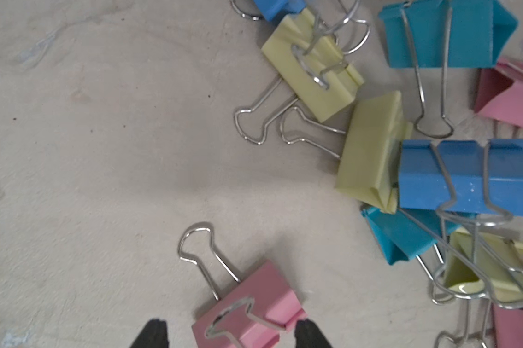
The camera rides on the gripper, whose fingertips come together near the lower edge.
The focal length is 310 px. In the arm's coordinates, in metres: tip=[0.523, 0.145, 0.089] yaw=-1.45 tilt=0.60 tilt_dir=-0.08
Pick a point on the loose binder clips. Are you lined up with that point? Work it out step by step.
Loose binder clips: pixel (459, 177)
Where the gripper would land if lowered vertically: (215, 282)
Error right in the image ≈ 0.105 m
Error up in the image ≈ 0.050 m
Image right, in the arm's axes = (cos(yaw), sin(yaw)) = (cos(-1.45), sin(-1.45)) = (0.121, -0.993)
Image up, in the arm's axes = (-sin(yaw), cos(yaw)) = (0.993, 0.121)
Move = error right × image right + error up × image up = 0.105 × (0.121, -0.993) + 0.050 × (0.993, 0.121) = (0.062, -0.098) m
Target = tip + move = (0.523, 0.145) + (0.062, -0.098) = (0.585, 0.047) m
Length of the move = √(0.062² + (-0.098)²) = 0.116 m
Lined up (within 0.02 m)? 0.116 ≥ 0.02, so no
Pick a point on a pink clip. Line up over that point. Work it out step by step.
Pink clip: pixel (246, 317)
Where the gripper would land if lowered vertically: (215, 282)
Error right in the image ≈ 0.014 m
Error up in the image ≈ -0.012 m
Image right, in the arm's axes = (cos(yaw), sin(yaw)) = (cos(-1.45), sin(-1.45)) = (0.121, -0.993)
Image up, in the arm's axes = (-sin(yaw), cos(yaw)) = (0.993, 0.121)
Move = error right × image right + error up × image up = 0.014 × (0.121, -0.993) + (-0.012) × (0.993, 0.121) = (-0.010, -0.015) m
Target = tip + move = (0.523, 0.145) + (-0.010, -0.015) = (0.513, 0.130) m
Length of the move = √((-0.010)² + (-0.015)²) = 0.018 m
Lined up to begin with (within 0.02 m)? 0.018 < 0.02, so yes
